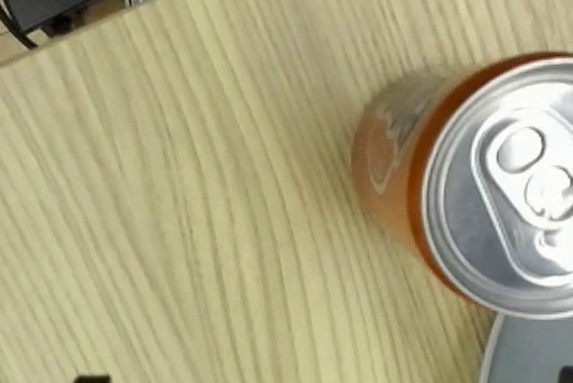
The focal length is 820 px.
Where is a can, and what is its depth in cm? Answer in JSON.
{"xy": [518, 155], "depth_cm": 17.1}
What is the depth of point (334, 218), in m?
0.28
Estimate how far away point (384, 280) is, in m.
0.28
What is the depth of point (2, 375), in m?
0.30
